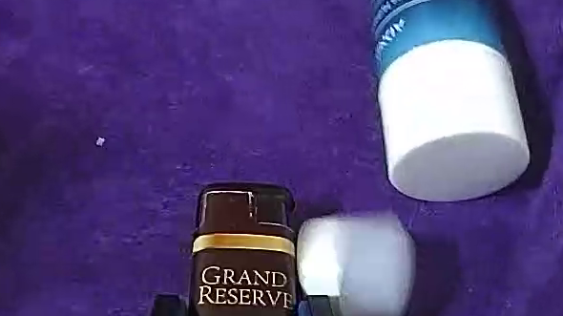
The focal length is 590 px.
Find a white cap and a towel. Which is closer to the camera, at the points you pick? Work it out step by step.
White cap: at (360, 269), depth ≈ 12.3 cm
Towel: at (135, 88), depth ≈ 18.2 cm
Comparison: 12.3 < 18.2
Closer to the camera: white cap
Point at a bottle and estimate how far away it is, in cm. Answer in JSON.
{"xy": [441, 78], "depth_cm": 13.2}
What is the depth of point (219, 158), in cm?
16.6
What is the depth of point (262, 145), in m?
0.17
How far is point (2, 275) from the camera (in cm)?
15.6
